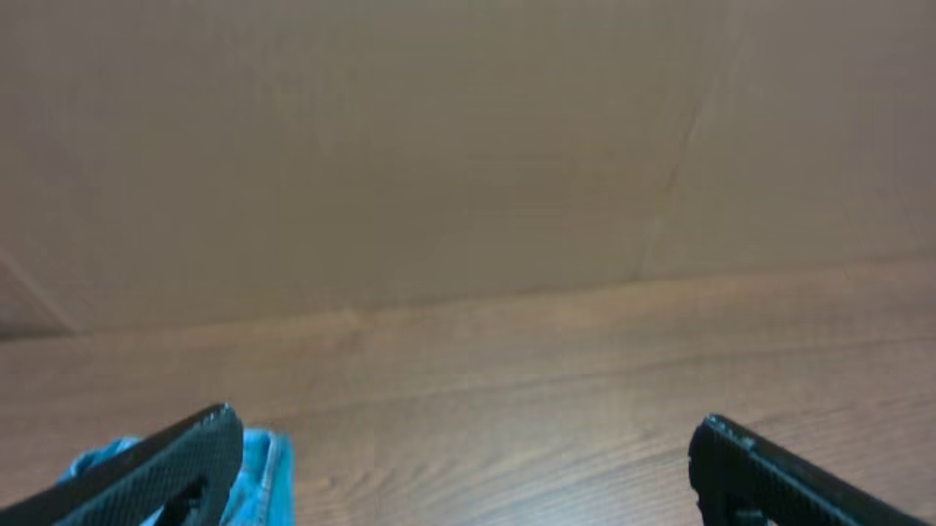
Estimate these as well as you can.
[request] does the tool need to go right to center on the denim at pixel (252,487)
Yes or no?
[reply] no
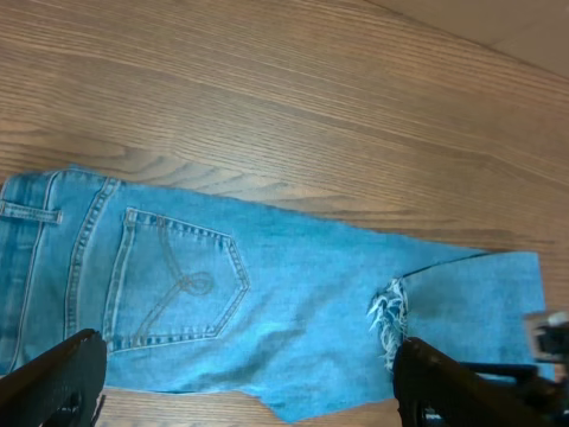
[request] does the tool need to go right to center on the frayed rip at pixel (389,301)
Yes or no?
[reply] yes
